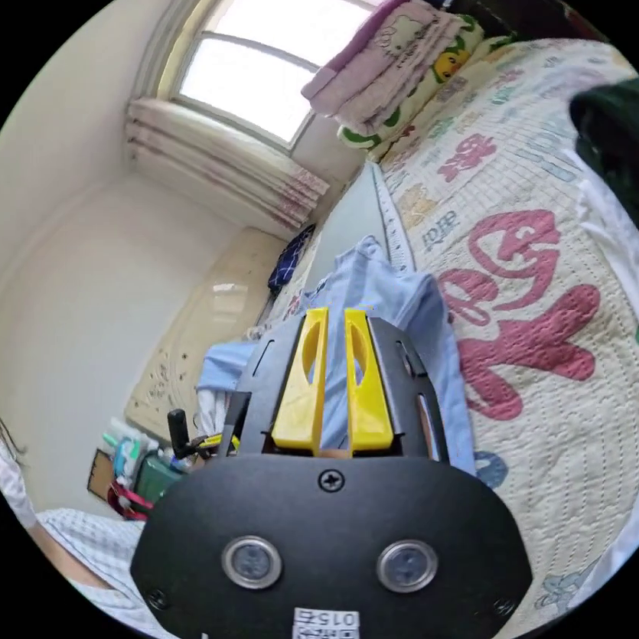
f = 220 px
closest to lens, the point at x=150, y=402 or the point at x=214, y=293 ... the point at x=150, y=402
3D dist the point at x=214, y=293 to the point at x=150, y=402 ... 3 feet
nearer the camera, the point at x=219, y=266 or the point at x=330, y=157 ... the point at x=330, y=157
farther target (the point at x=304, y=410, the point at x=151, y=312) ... the point at x=151, y=312
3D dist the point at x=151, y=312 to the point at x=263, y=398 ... 6 feet
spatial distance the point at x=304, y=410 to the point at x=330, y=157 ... 7 feet
